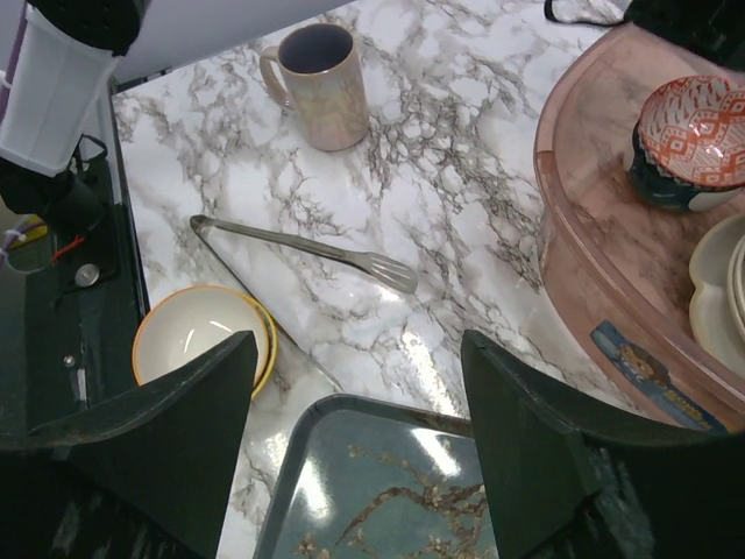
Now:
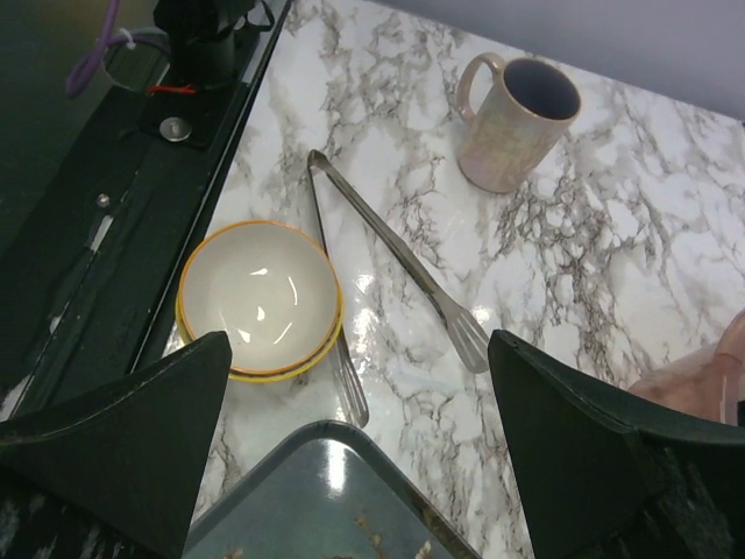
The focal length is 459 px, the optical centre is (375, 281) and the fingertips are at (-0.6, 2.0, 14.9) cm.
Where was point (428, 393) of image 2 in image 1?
[386, 332]
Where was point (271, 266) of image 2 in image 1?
[197, 323]
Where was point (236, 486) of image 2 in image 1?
[277, 491]
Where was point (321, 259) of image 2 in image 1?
[232, 295]
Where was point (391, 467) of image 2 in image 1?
[386, 405]
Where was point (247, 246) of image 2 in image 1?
[171, 320]
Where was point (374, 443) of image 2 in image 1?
[361, 396]
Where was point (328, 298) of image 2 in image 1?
[252, 317]
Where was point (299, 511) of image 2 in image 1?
[335, 480]
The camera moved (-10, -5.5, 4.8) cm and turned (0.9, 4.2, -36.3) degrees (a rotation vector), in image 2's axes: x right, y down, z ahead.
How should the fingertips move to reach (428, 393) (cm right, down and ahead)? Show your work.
Match in image 1: (386, 332)
Lens distortion: small
Without the rotation = (386, 332) rotated by (-0.9, -4.2, 36.3) degrees = (320, 325)
Disparity in x = 320 − 428 = -108 px
Pixels from centre = 320 − 375 = -55 px
Depth = (focal length × move right − pixels from centre × move ahead) ÷ disparity = (459 × (-10) − (-55) × 4.8) ÷ (-108) = (-4590 − (-264)) ÷ (-108) = -4326 ÷ (-108) = 40.1 cm
Right of the camera = (x − centre x) × depth ÷ focal length = (428 − 375) × 40.1 ÷ 459 = 4.6 cm
Down from the camera = (y − centre y) × depth ÷ focal length = (393 − 281) × 40.1 ÷ 459 = 9.8 cm
From the fingertips = (right, down, depth) − fingertips = (4.6, 9.8, 40.1) − (-0.6, 2.0, 14.9) = (5.2, 7.8, 25.2) cm
Is that point where the fingertips would close? no
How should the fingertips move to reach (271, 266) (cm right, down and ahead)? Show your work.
Match in image 1: (197, 323)
Lens distortion: small
Without the rotation = (197, 323) rotated by (-0.9, -4.2, 36.3) degrees = (167, 204)
Disparity in x = 167 − 271 = -104 px
Pixels from centre = 167 − 375 = -208 px
Depth = (focal length × move right − pixels from centre × move ahead) ÷ disparity = (459 × (-10) − (-208) × 4.8) ÷ (-104) = (-4590 − (-998.4)) ÷ (-104) = -3591.6 ÷ (-104) = 34.5 cm
Right of the camera = (x − centre x) × depth ÷ focal length = (271 − 375) × 34.5 ÷ 459 = -7.8 cm
Down from the camera = (y − centre y) × depth ÷ focal length = (266 − 281) × 34.5 ÷ 459 = -1.1 cm
From the fingertips = (right, down, depth) − fingertips = (-7.8, -1.1, 34.5) − (-0.6, 2.0, 14.9) = (-7.2, -3.1, 19.6) cm
Is that point where the fingertips would close? no
